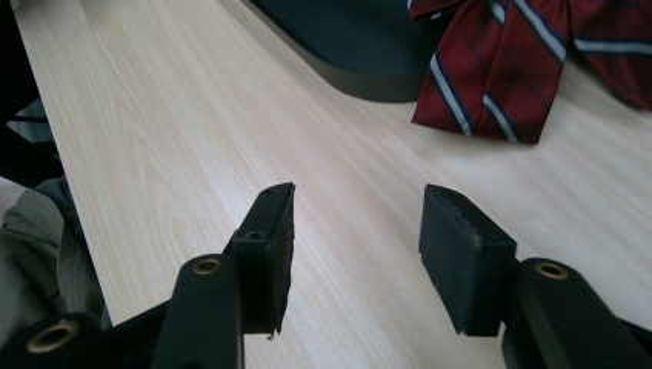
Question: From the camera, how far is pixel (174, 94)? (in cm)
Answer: 26.6 centimeters

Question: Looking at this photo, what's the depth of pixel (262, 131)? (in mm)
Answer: 228 millimeters

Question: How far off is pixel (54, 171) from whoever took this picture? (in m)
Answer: 0.533 meters

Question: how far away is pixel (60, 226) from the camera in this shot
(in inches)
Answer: 14.0 inches

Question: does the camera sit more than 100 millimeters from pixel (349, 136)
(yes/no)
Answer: yes

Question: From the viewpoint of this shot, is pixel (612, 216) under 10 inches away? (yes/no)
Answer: yes

